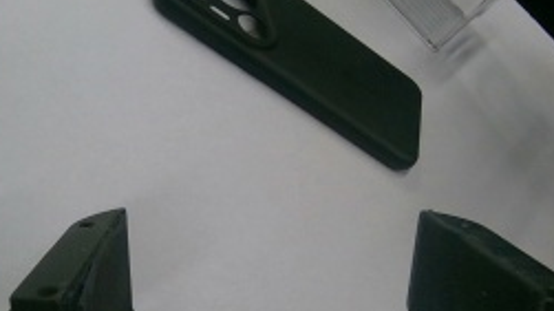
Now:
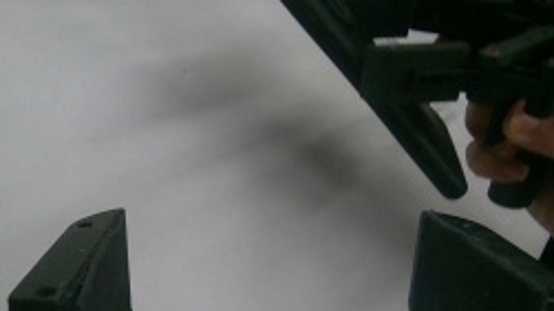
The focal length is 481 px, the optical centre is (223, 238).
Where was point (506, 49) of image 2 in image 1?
out of view
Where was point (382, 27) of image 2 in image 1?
out of view
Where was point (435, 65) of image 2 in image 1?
moved
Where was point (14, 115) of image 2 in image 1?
[34, 58]
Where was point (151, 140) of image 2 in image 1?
[180, 79]
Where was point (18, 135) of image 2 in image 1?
[41, 79]
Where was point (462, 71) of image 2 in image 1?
moved
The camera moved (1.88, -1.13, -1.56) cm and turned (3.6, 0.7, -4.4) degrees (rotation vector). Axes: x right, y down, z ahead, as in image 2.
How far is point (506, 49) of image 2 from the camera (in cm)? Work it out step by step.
Match in image 1: out of view, so can't triangulate
Depth by eye ~ 18.5 cm
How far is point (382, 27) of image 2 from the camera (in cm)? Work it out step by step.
Match in image 1: out of view, so can't triangulate
Depth by eye ~ 26.1 cm
